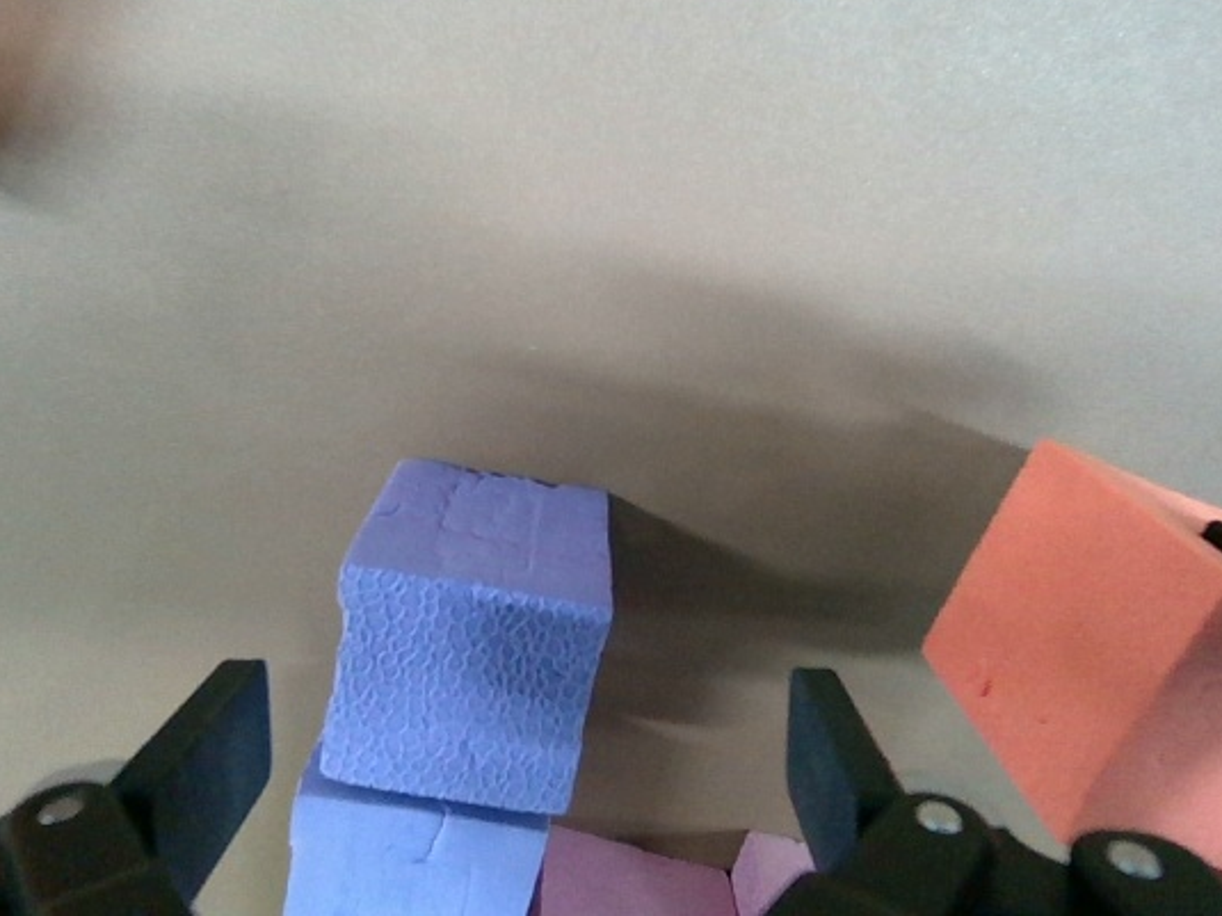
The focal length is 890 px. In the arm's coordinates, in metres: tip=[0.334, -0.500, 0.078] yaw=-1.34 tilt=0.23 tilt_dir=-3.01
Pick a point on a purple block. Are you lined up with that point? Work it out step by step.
Purple block: pixel (480, 631)
Where the gripper would land: (541, 633)
Offset right in the picture ≈ -0.013 m
Offset up in the picture ≈ 0.001 m
Picture right, in the arm's axes = (cos(yaw), sin(yaw)) = (cos(-1.34), sin(-1.34)) = (0.229, -0.973)
Picture up, in the arm's axes = (-sin(yaw), cos(yaw)) = (0.973, 0.229)
Move = offset right × picture right + offset up × picture up = -0.013 × (0.229, -0.973) + 0.001 × (0.973, 0.229) = (-0.002, 0.013) m
New position = tip + move = (0.334, -0.500) + (-0.002, 0.013) = (0.332, -0.487) m
Length of the move = √((-0.002)² + 0.013²) = 0.013 m
Lined up (within 0.02 m)? 0.013 < 0.02, so yes
